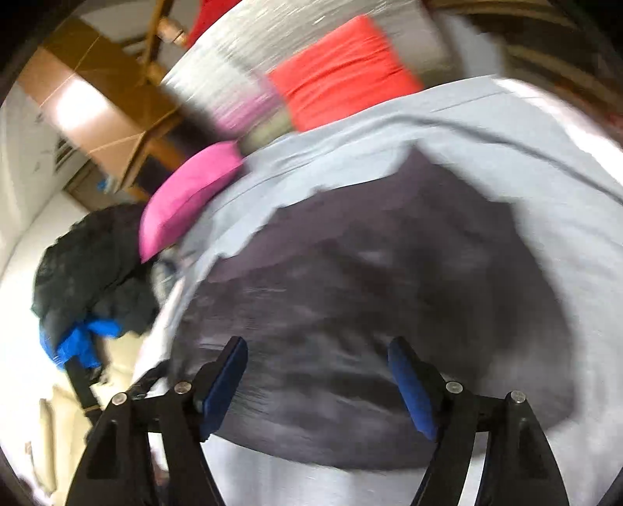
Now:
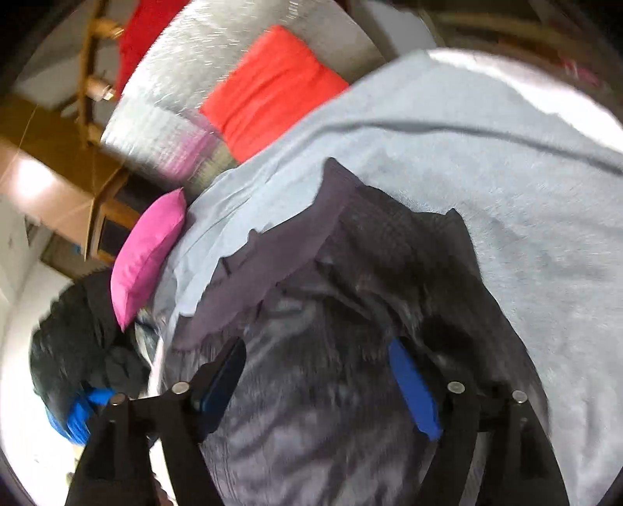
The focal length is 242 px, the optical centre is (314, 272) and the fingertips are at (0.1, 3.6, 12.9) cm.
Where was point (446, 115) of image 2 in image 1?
[512, 133]
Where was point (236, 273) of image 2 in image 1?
[292, 222]
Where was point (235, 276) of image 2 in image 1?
[290, 224]
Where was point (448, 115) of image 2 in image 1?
[514, 134]
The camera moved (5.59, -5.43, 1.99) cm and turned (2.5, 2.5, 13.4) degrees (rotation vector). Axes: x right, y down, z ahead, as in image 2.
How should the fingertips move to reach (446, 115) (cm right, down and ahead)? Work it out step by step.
Same point in image 1: (512, 133)
Lens distortion: too large to triangulate
Estimated depth ≈ 19.1 cm
Right of the camera ≈ 14.3 cm
Down from the camera ≈ -17.1 cm
Offset = (right, down, depth) - fingertips = (14.3, -17.1, 19.1) - (0.1, 3.6, 12.9) = (14.2, -20.7, 6.2) cm
Between the fingers? no
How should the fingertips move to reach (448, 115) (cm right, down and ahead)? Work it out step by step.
Same point in image 1: (514, 134)
Lens distortion: too large to triangulate
Estimated depth ≈ 18.9 cm
Right of the camera ≈ 14.4 cm
Down from the camera ≈ -16.9 cm
Offset = (right, down, depth) - fingertips = (14.4, -16.9, 18.9) - (0.1, 3.6, 12.9) = (14.3, -20.5, 6.0) cm
Between the fingers? no
